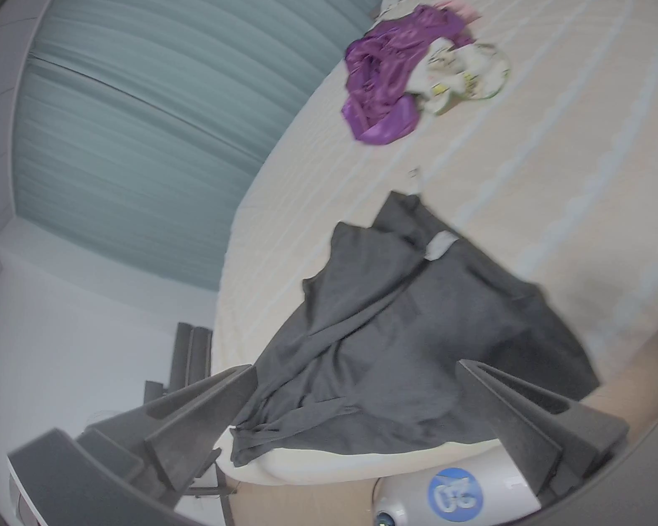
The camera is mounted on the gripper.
[request] the surface at (323, 95) further from lens than the surface at (206, 268)
A) No
B) Yes
[reply] A) No
[request] Which object has the greater depth, the surface at (286, 191) or the surface at (350, 59)?
A) the surface at (350, 59)
B) the surface at (286, 191)
[reply] B) the surface at (286, 191)
[request] Please tell me the depth of the surface at (276, 371) as seen from the camera.
A) 330 mm
B) 1150 mm
C) 616 mm
[reply] A) 330 mm
[request] The surface at (191, 208) further away than the surface at (312, 427)?
A) No
B) Yes
[reply] B) Yes
